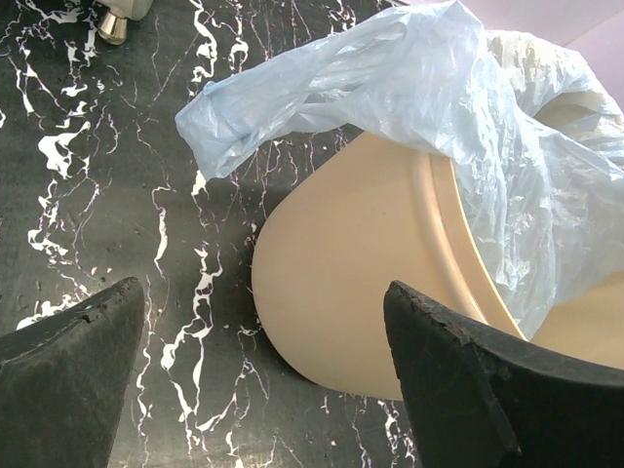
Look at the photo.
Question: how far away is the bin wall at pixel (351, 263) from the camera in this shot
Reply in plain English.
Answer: 9.8 inches, roughly.

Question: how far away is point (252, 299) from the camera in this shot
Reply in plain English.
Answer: 15.5 inches, roughly.

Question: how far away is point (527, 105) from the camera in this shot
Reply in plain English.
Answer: 11.5 inches, roughly.

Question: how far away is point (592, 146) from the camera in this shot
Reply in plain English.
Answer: 12.6 inches, roughly.

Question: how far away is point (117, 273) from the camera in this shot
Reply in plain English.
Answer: 13.0 inches, roughly.

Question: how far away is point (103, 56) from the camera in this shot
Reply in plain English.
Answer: 14.9 inches, roughly.

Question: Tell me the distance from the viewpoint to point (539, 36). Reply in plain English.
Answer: Around 33.8 inches.

